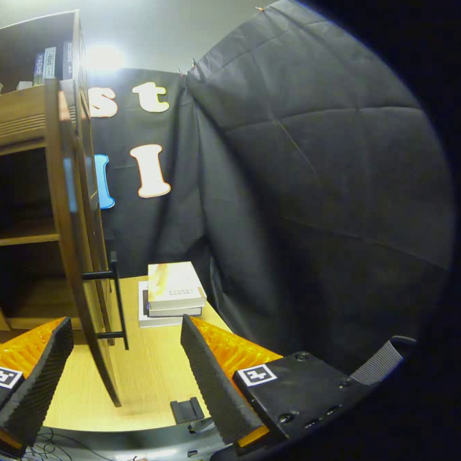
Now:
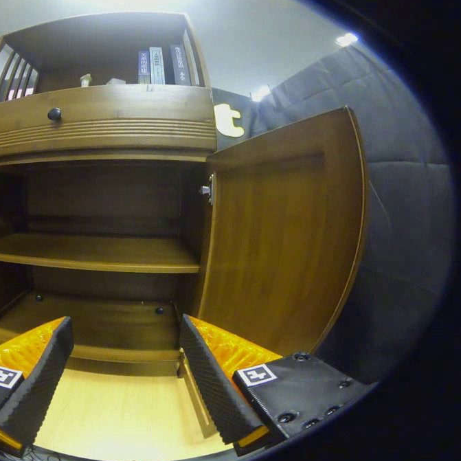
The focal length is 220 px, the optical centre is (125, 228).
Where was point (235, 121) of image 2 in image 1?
[161, 97]
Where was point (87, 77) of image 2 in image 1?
out of view
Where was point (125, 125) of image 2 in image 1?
[5, 127]
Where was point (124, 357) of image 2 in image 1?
hidden
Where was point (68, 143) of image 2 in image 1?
out of view
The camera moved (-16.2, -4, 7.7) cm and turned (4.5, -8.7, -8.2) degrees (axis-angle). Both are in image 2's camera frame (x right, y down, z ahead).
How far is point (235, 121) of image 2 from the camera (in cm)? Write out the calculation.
Match in image 1: (161, 97)
Lens distortion: too large to triangulate
Depth ≈ 107.1 cm
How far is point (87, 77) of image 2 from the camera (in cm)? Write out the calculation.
Match in image 1: out of view, so can't triangulate
Depth ≈ 53.1 cm
